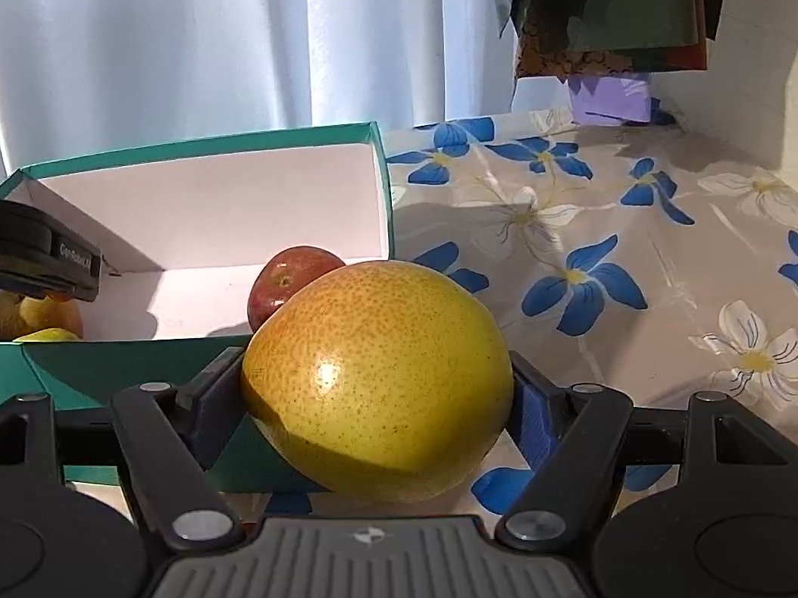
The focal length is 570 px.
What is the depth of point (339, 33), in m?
0.559
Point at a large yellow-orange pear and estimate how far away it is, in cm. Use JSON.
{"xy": [379, 374], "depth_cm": 10.1}
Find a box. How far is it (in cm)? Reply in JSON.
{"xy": [204, 162], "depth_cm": 38.2}
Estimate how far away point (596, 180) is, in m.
0.495
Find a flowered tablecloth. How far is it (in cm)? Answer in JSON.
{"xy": [627, 230], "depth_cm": 39.2}
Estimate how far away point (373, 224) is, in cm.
40.8
